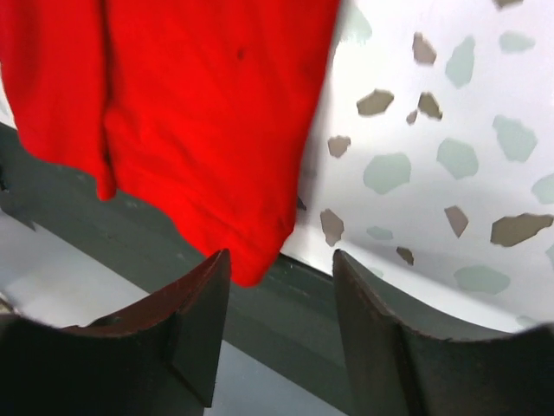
I need to center on the red shirt at x=199, y=104. Shift left or right?
left
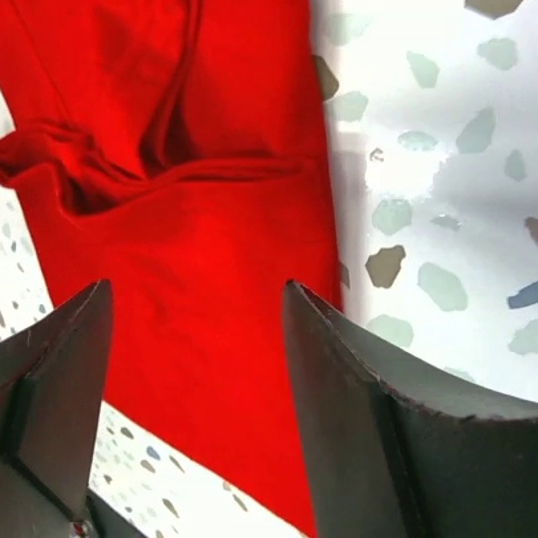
I need to center on the red cloth at x=164, y=140. Shift left or right?
left
